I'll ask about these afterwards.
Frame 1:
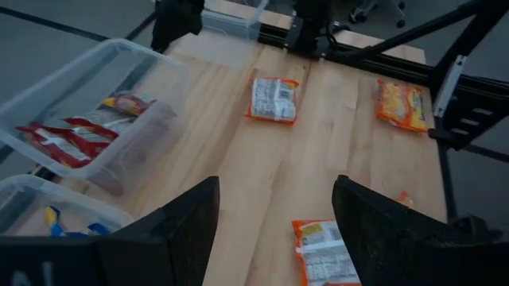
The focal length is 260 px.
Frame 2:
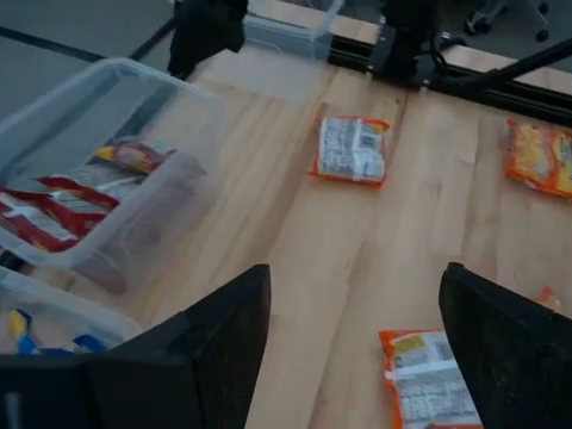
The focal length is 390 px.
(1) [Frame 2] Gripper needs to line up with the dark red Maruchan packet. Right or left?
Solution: Left
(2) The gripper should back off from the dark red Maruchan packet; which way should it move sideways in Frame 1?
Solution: Right
